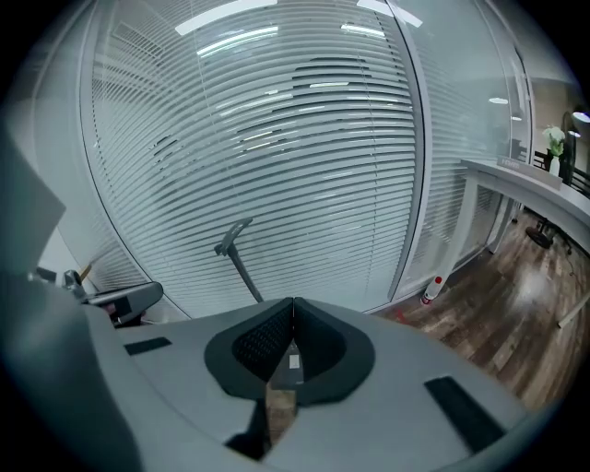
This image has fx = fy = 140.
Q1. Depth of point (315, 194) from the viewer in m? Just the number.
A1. 0.329

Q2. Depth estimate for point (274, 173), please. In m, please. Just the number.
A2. 0.301

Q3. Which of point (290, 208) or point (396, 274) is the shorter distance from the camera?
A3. point (290, 208)

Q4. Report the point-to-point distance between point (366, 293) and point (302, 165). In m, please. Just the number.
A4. 0.543

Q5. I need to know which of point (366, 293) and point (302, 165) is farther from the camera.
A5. point (366, 293)

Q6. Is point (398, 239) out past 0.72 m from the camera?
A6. No

